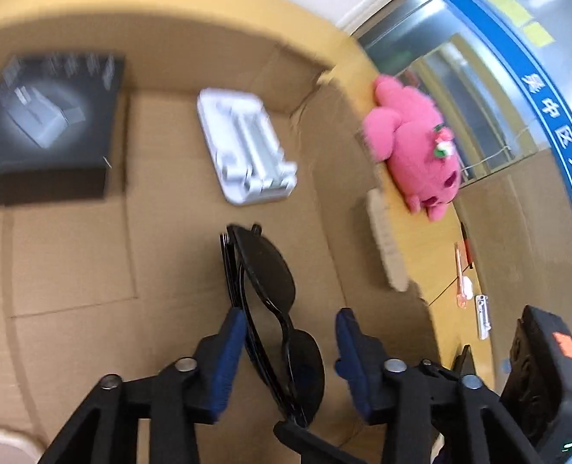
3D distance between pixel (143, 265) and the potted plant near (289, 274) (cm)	No potted plant in view.
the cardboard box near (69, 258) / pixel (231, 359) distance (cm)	11.8
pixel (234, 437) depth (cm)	13.6
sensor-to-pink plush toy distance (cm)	33.8
